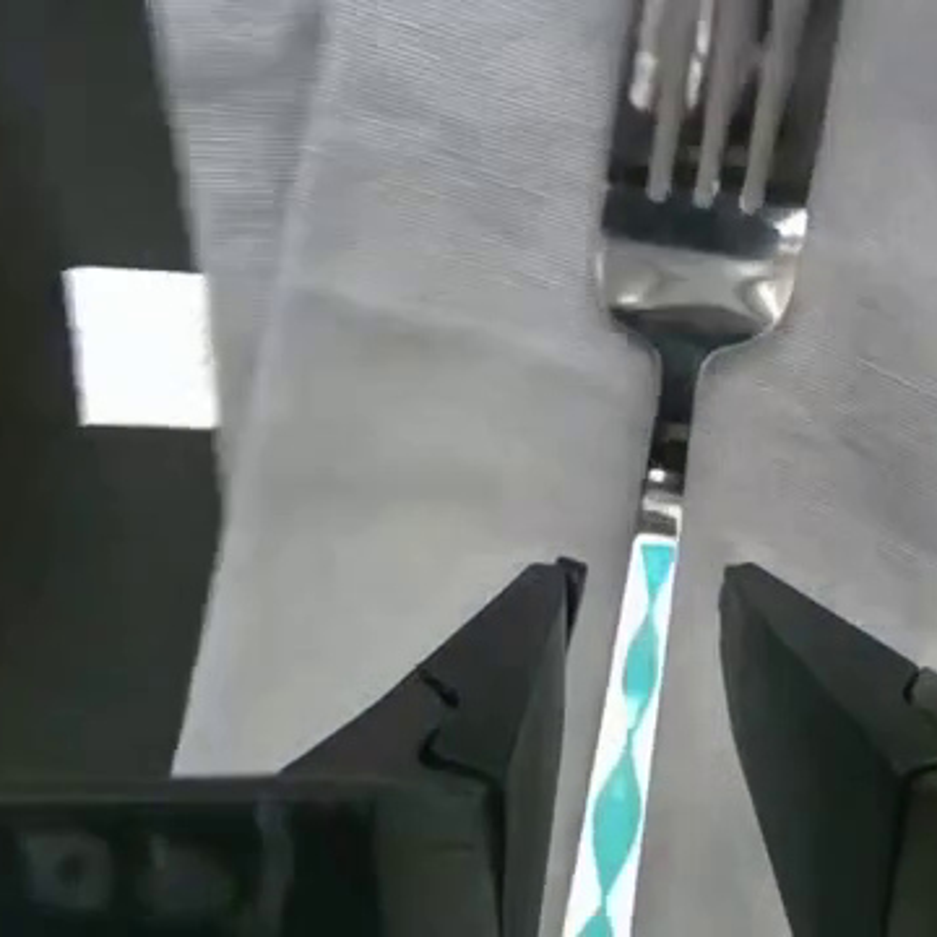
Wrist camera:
A person faces the camera. To push the small white label seen at (136,311) toward the fork seen at (732,55), which way should they slide it, their right or left?
left

Turning the photo 90 degrees so its left edge becomes the bottom, would the small white label seen at (136,311) be above or below the gripper?
below

Within the frame, could more equal-width items be lined up side by side to the right of the fork seen at (732,55) than to its left?
no

